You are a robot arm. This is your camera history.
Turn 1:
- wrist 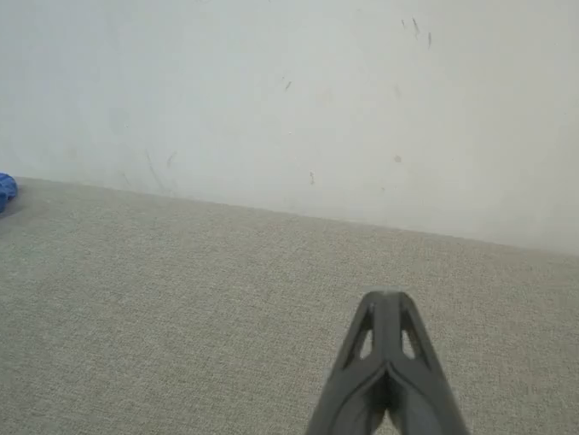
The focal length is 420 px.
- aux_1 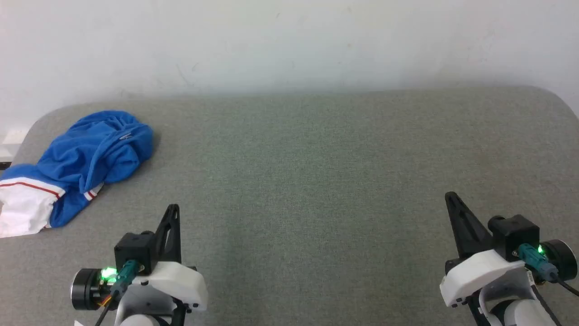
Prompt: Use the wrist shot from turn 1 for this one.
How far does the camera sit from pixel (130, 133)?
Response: ~74.2 centimeters.

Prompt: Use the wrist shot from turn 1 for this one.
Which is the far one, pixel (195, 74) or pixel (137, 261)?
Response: Pixel (195, 74).

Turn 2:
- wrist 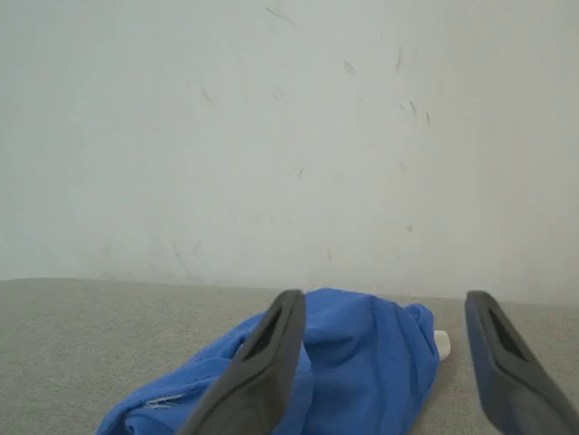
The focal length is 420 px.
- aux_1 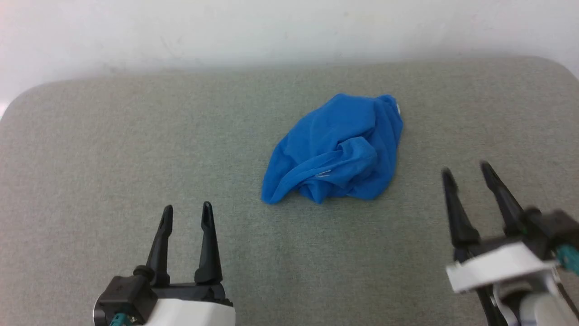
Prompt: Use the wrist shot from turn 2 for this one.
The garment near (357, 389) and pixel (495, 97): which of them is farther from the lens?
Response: Pixel (495, 97).

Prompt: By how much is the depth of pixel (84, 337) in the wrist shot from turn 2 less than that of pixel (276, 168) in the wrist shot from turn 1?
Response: 17.7 centimeters.

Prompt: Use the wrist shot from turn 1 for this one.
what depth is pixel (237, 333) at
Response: ~32.8 centimeters.

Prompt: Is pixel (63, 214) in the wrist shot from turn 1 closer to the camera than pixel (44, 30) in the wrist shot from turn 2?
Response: Yes.

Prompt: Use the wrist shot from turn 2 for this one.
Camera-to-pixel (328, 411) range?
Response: ~26.7 centimeters.

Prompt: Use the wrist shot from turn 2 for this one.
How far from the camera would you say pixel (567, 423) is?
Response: ~5.9 centimeters.

